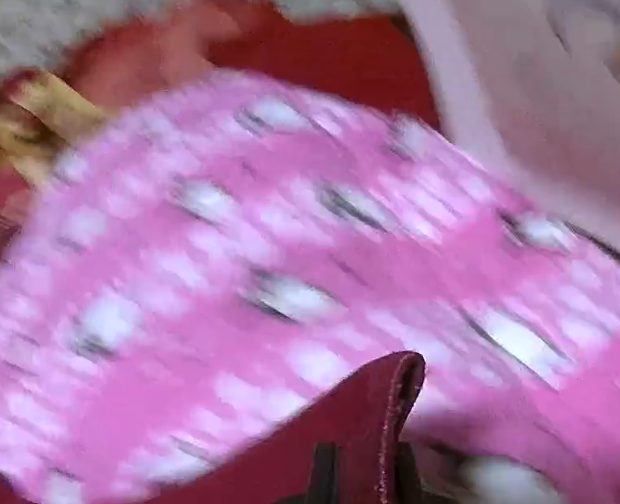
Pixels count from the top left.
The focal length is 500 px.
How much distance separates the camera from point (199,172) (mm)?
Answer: ~389 millimeters
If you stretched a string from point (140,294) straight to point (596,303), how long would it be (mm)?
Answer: ~278 millimeters
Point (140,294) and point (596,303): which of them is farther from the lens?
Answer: Point (140,294)
